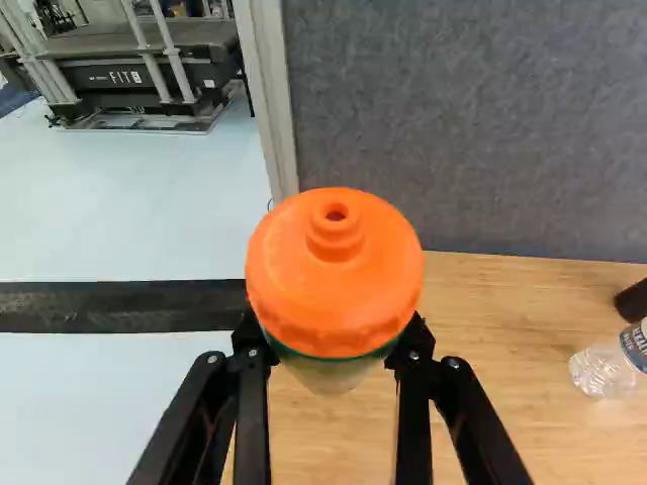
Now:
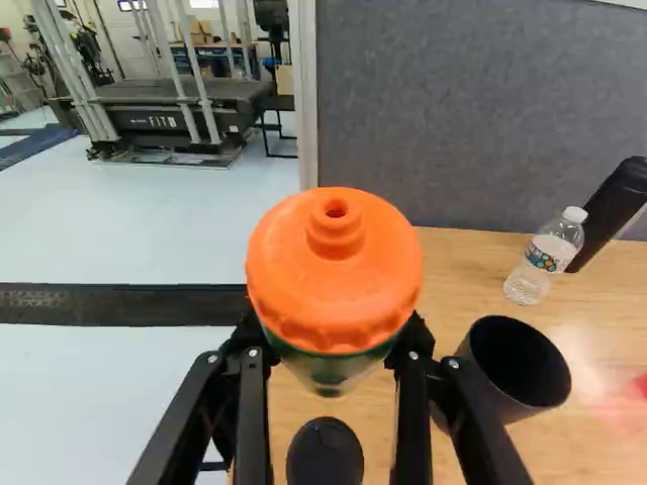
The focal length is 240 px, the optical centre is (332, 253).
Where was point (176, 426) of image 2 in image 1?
on the gripper
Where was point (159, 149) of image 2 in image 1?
[127, 110]
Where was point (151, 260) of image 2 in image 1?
[123, 250]
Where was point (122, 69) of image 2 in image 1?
[84, 12]
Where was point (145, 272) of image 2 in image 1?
[117, 265]
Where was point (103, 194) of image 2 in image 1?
[67, 169]
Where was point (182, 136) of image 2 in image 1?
[151, 94]
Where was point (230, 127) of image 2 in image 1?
[205, 82]
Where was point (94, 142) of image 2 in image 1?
[52, 107]
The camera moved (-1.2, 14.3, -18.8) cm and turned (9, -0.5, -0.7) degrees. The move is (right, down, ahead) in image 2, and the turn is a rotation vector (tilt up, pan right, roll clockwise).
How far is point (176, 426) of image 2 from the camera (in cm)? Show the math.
Same point in image 1: it moves with the camera, so can't triangulate
Depth ≈ 8.9 cm
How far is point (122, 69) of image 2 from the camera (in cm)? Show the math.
Same point in image 1: (84, 12)
Lens distortion: too large to triangulate
Depth ≈ 483.0 cm
